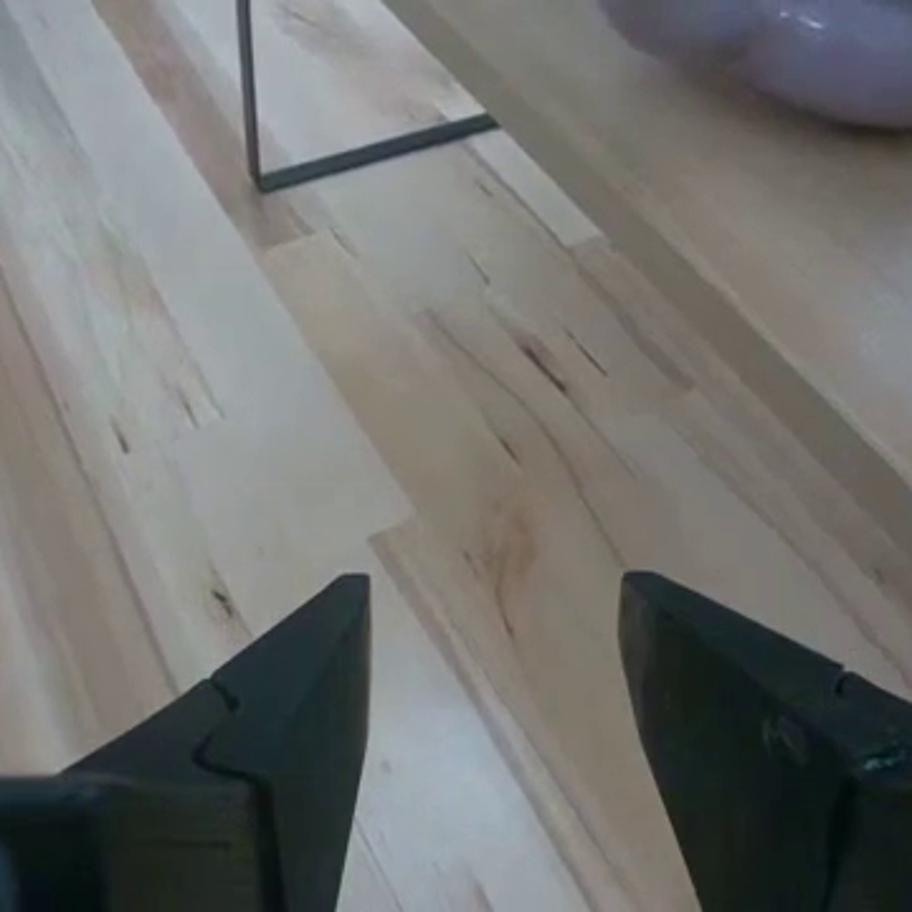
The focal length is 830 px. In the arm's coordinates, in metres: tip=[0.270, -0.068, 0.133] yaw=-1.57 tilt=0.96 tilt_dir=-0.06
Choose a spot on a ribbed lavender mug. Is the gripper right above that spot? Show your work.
Ribbed lavender mug: at (898, 64)
Going straight down, the gripper lands at: (402, 826)
Offset right in the picture ≈ 0.087 m
Offset up in the picture ≈ 0.116 m
Picture right, in the arm's axes = (cos(yaw), sin(yaw)) = (cos(-1.57), sin(-1.57)) = (0.001, -1.000)
Picture up, in the arm's axes = (-sin(yaw), cos(yaw)) = (1.000, 0.001)
Move = offset right * picture right + offset up * picture up = 0.087 * (0.001, -1.000) + 0.116 * (1.000, 0.001) = (0.116, -0.087) m
New position = tip + move = (0.270, -0.068) + (0.116, -0.087) = (0.386, -0.155) m
Length of the move = sqrt(0.116^2 + (-0.087)^2) = 0.145 m
Lined up (within 0.02 m)? 0.145 >= 0.02, so no
